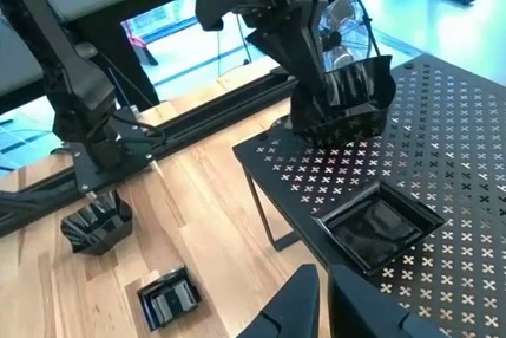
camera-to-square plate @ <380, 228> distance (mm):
252
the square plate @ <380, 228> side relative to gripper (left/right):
right
